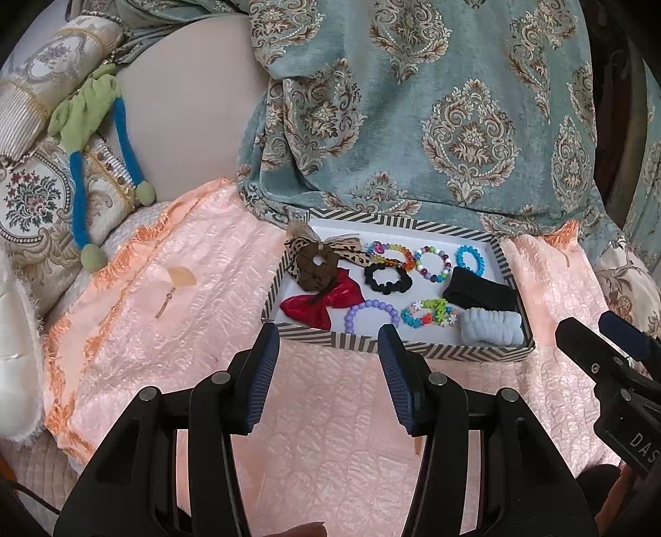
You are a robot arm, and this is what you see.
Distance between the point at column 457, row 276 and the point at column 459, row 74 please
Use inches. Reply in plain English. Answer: The direct distance between the point at column 457, row 276 and the point at column 459, row 74 works out to 16.0 inches.
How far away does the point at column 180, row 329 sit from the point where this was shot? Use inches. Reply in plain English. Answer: The distance between the camera and the point at column 180, row 329 comes out to 11.6 inches.
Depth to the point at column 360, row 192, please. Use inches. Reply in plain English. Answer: Relative to the camera, the point at column 360, row 192 sits at a depth of 18.6 inches.
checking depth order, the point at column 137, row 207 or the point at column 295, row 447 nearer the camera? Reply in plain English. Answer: Comparing how far the point at column 137, row 207 and the point at column 295, row 447 are from the camera, the nearer is the point at column 295, row 447.
